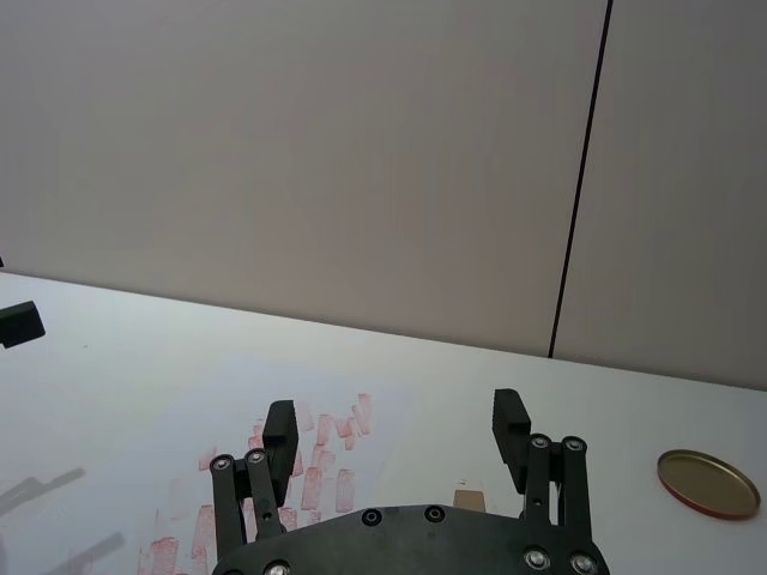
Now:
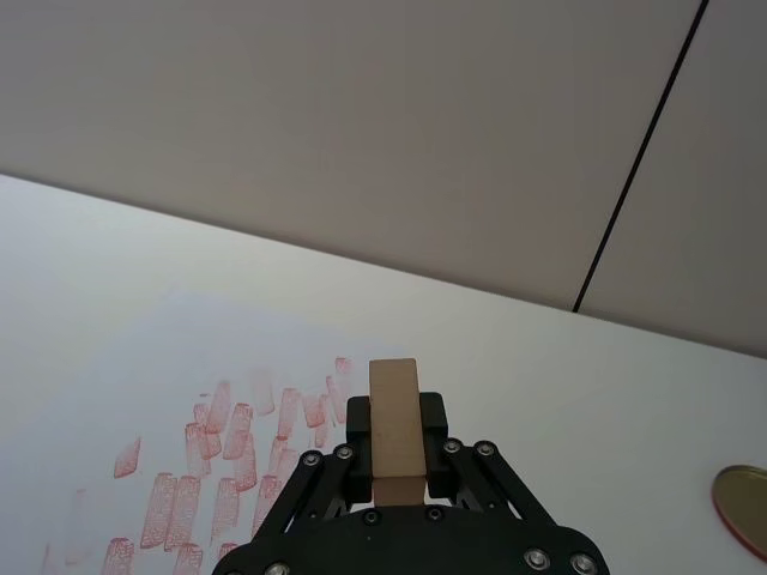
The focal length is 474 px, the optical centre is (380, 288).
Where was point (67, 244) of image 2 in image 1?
[148, 328]
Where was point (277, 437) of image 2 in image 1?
[317, 444]
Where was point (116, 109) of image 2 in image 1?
[191, 228]
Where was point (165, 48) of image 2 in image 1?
[232, 184]
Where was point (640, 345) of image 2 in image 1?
[601, 377]
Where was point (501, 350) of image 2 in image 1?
[488, 384]
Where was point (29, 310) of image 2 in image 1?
[124, 371]
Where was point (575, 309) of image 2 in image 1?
[550, 355]
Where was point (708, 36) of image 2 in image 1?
[593, 151]
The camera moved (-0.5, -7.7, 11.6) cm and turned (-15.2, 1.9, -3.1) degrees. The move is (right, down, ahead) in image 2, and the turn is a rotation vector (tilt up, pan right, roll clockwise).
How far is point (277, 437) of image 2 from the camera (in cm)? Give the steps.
In image 1: (317, 444)
Lens distortion: small
Corrected for the turn = (317, 444) rotated by (15.2, -1.9, 3.1) degrees = (300, 310)
Disparity in y = 310 − 437 = -127 px
Pixels from centre = 310 − 288 = 22 px
Depth = (focal length × move down − pixels from centre × move ahead) / disparity = (474 × (-7.7) − 22 × 11.6) / (-127) = (-3649.8 − 255.2) / (-127) = -3905 / (-127) = 30.7 cm
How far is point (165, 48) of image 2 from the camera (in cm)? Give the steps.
In image 1: (232, 184)
Lens distortion: small
Corrected for the turn = (232, 184) rotated by (15.2, -1.9, 3.1) degrees = (208, 29)
Disparity in x = 208 − 165 = 43 px
Pixels from centre = 208 − 380 = -172 px
Depth = (focal length × move right − pixels from centre × move ahead) / disparity = (474 × (-0.5) − (-172) × 11.6) / 43 = (-237 − (-1995.2)) / 43 = 1758.2 / 43 = 40.9 cm
